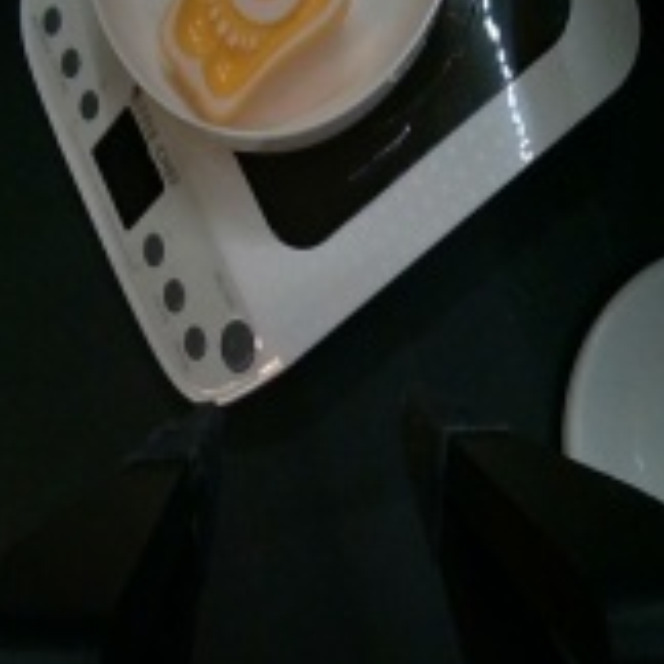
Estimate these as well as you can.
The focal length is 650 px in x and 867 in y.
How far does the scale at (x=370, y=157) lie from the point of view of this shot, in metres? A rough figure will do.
~0.22 metres
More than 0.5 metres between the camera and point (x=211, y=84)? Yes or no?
no
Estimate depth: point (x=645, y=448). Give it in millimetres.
~231 millimetres
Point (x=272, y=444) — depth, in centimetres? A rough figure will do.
~25 centimetres
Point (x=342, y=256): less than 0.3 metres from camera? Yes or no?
yes
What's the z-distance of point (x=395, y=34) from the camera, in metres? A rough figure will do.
~0.20 metres
